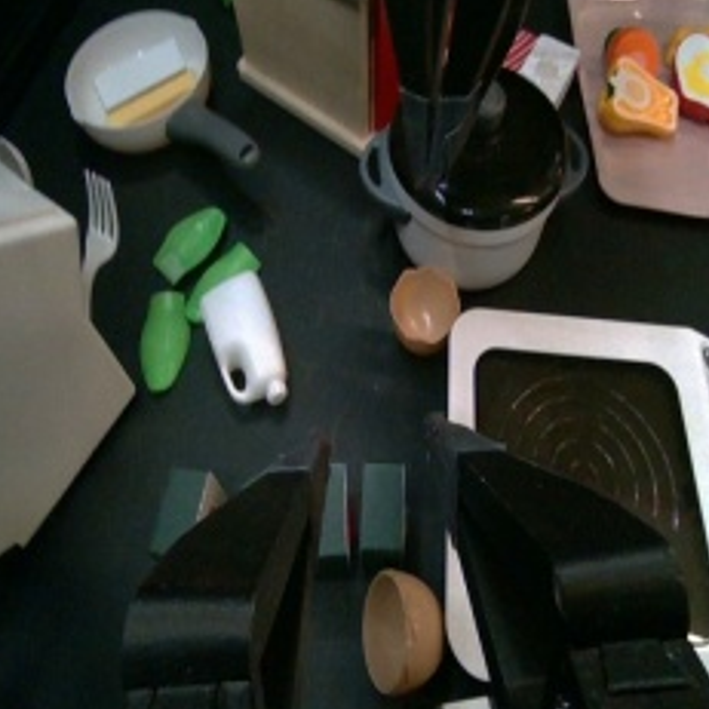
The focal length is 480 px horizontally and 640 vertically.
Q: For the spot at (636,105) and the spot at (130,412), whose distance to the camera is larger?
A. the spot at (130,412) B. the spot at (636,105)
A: B
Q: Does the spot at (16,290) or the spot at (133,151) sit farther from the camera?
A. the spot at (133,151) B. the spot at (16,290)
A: A
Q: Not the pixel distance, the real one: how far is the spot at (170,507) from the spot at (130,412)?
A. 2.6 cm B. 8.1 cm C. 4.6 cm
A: B
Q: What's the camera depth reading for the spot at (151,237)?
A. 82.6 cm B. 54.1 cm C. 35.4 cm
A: C
